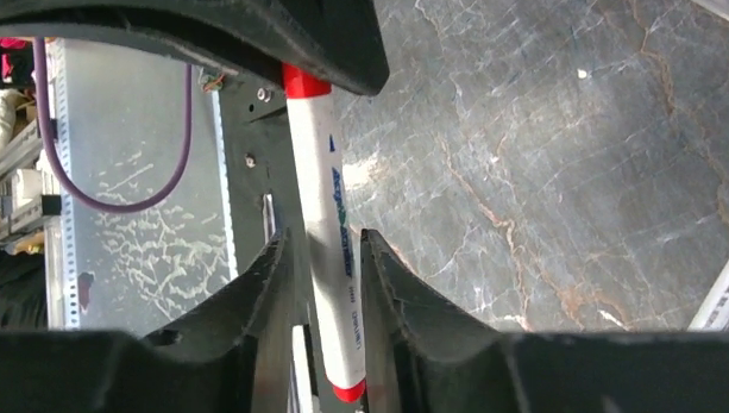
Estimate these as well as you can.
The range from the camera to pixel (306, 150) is 0.138 m.
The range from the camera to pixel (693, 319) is 0.212 m.
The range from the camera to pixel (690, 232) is 0.218 m.
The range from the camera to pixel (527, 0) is 0.258 m.
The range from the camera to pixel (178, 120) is 0.472 m.
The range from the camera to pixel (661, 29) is 0.221 m.
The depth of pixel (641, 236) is 0.229 m.
